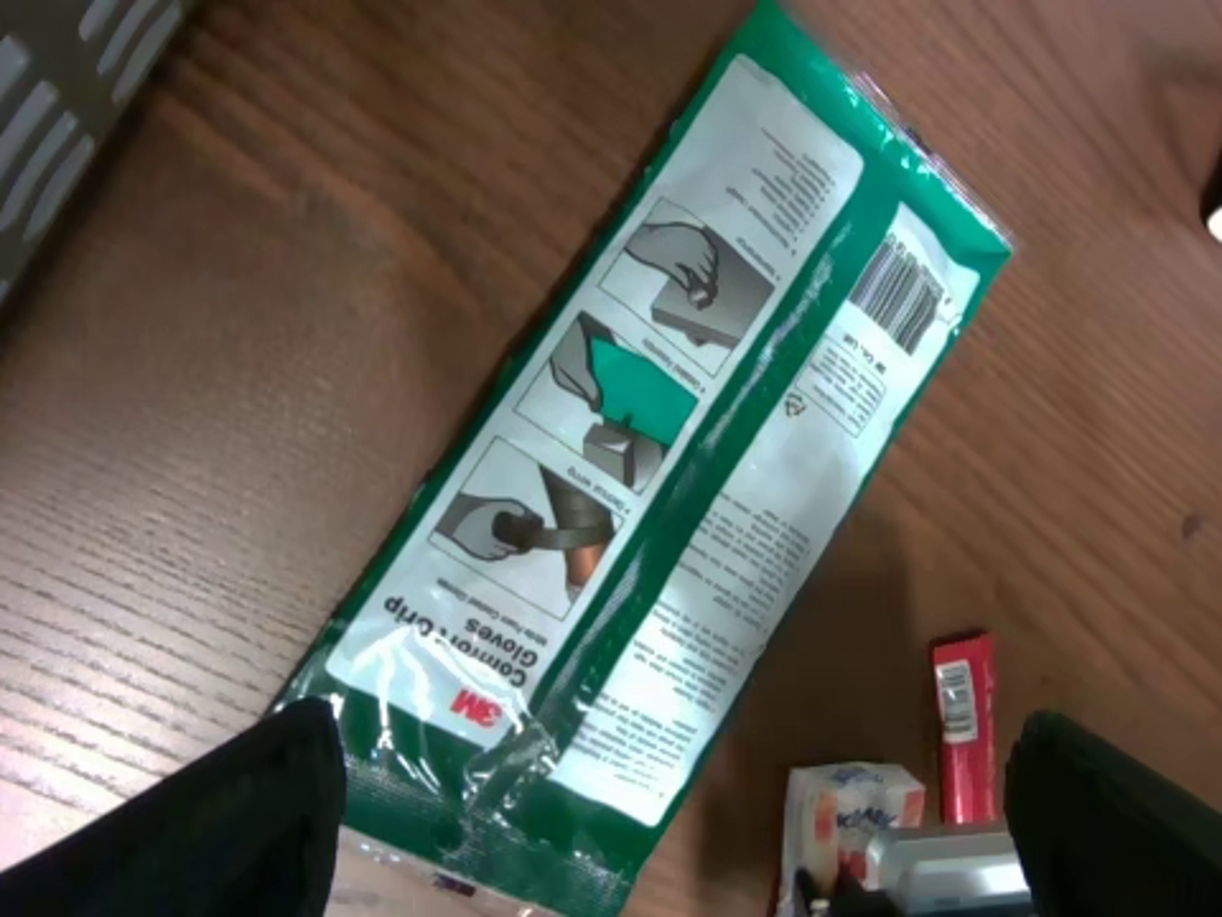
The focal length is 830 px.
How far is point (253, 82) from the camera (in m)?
0.235
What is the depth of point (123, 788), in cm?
23.7
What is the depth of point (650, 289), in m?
0.269
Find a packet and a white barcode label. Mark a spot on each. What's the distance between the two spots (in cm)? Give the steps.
Packet: pixel (540, 645), depth ≈ 26.6 cm
White barcode label: pixel (955, 678), depth ≈ 34.0 cm
Difference in the image plane ≈ 16.1 cm
Depth difference = 34.0 − 26.6 = 7.4 cm
Distance = √(difference in the image plane² + depth difference²) = √(16.1² + 7.4²) = 17.7 cm
